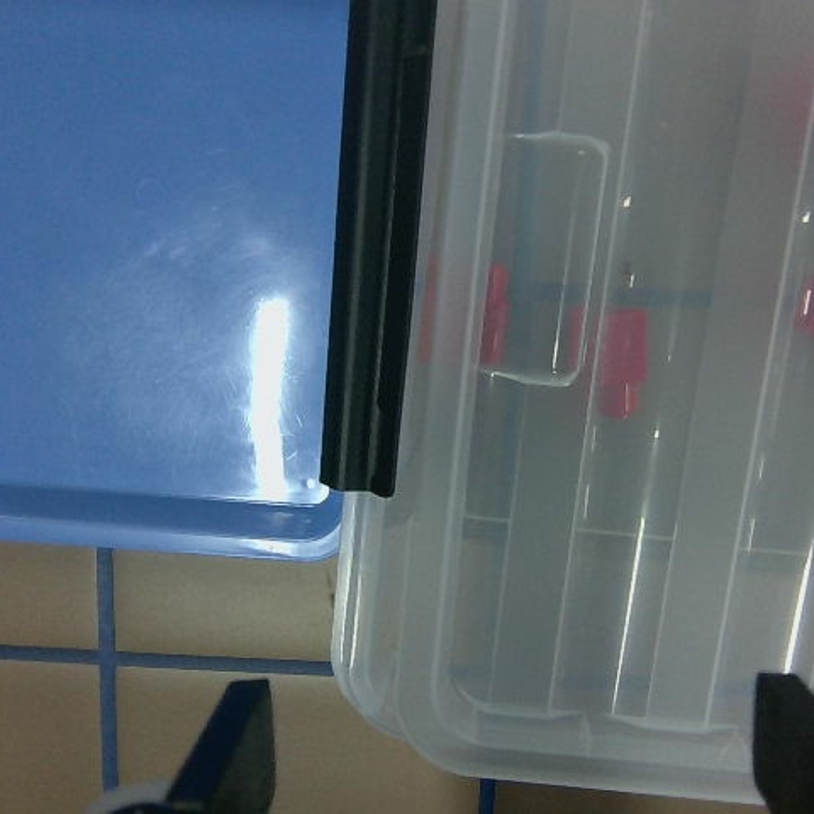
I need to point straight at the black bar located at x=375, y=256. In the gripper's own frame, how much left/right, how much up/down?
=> 3.7cm left, 9.6cm up
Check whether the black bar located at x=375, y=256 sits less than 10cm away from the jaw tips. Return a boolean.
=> false
